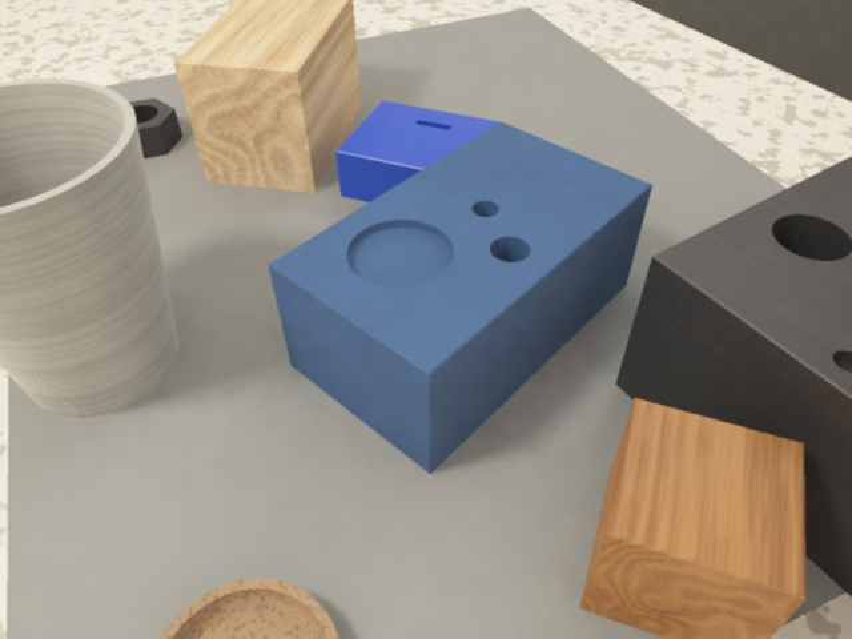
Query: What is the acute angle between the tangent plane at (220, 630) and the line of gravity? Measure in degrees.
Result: 89°
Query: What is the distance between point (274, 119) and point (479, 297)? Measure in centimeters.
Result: 15.7 centimeters
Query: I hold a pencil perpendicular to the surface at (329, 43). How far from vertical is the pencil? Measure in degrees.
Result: 90°
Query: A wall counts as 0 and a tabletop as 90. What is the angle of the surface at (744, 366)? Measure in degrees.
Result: 0°
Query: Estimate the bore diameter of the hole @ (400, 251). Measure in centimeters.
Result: 3.5 centimeters
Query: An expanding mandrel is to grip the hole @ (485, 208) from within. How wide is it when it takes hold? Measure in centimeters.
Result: 1.0 centimeters
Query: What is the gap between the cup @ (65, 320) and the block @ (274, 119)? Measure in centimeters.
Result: 8.3 centimeters
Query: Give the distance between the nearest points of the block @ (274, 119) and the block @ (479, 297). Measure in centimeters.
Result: 7.8 centimeters
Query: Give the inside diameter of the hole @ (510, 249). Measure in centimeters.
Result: 1.3 centimeters
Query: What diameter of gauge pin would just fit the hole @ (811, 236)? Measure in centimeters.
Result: 2.3 centimeters
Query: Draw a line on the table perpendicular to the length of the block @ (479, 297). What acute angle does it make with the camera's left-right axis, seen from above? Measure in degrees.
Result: 43°
